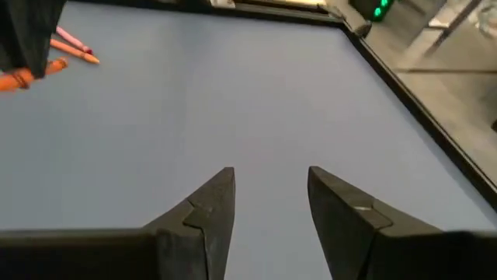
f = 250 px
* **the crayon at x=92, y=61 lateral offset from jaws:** 0.225 m left.
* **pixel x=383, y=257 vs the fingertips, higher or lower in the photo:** Lower.
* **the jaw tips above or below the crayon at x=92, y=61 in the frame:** Below.
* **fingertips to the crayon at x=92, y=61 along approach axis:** 0.265 m.
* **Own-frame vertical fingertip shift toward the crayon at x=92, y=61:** Up.
